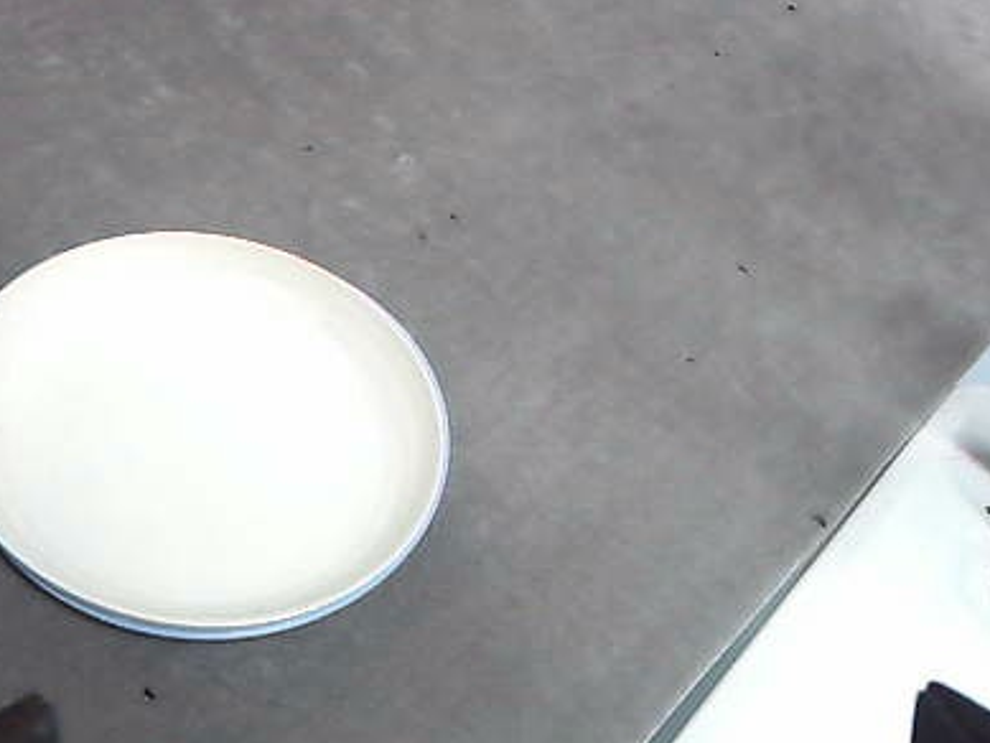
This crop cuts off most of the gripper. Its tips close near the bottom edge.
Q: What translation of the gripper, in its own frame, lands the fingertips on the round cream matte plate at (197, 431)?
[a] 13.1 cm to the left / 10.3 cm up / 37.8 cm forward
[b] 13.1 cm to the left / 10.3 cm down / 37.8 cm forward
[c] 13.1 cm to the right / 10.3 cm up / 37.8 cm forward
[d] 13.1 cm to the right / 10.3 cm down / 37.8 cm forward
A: b
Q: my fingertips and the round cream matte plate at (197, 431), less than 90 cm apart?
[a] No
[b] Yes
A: b
